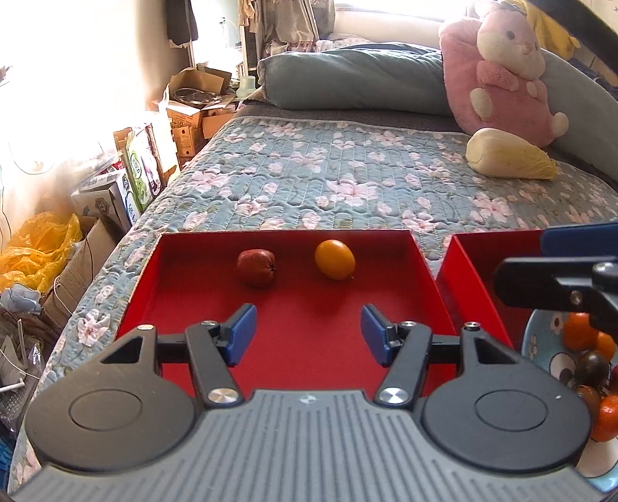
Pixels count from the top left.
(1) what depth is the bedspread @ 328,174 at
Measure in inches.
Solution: ~15.7 in.
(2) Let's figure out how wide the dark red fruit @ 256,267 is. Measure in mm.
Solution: ~33 mm.
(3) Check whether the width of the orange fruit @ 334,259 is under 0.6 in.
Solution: No.
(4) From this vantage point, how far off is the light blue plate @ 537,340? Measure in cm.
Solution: ~17.8 cm.
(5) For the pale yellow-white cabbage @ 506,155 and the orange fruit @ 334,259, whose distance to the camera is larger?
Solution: The pale yellow-white cabbage.
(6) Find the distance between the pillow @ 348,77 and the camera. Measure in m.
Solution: ~0.589 m.
